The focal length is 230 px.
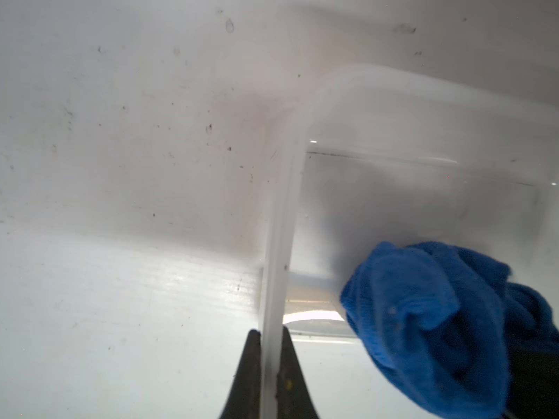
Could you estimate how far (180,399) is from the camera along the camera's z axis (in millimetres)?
150

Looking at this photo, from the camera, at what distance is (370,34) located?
128 mm

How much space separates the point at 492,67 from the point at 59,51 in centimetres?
23.1

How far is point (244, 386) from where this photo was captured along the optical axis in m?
0.066

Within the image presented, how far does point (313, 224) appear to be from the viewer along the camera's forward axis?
0.142 m

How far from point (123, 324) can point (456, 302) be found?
0.565 feet

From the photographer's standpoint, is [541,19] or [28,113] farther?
[541,19]

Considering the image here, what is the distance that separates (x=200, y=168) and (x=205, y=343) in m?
0.101

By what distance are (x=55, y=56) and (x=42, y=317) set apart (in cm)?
13.3

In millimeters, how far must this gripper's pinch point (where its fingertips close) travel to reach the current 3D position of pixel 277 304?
50

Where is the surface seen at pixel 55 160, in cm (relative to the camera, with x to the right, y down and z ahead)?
(-11.8, -2.4, 11.4)

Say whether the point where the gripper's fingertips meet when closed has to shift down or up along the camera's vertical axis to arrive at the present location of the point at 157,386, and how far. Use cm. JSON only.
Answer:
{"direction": "down", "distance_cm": 5.6}

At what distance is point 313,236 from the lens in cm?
14.3

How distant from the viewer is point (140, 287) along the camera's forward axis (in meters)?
0.133

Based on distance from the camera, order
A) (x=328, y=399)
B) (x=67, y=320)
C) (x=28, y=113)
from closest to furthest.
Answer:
(x=28, y=113), (x=67, y=320), (x=328, y=399)

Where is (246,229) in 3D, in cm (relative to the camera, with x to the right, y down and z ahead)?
(-2.0, 1.1, 13.7)

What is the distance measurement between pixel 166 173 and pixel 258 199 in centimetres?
5.2

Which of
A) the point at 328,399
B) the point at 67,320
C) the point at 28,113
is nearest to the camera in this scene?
the point at 28,113

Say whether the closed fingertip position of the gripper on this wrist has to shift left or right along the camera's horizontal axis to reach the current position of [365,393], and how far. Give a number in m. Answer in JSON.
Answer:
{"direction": "right", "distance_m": 0.066}

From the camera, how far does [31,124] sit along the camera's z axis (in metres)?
0.110

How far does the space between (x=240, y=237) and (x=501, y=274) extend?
13.2 cm

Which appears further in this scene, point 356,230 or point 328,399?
point 328,399

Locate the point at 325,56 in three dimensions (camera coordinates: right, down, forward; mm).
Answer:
(24, -76, 126)

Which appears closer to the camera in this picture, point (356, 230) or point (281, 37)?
point (281, 37)

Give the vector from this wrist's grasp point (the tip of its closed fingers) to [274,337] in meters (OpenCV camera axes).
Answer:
(0.005, -0.005, -0.009)

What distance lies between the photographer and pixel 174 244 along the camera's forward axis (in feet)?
0.432

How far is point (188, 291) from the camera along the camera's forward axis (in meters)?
0.138
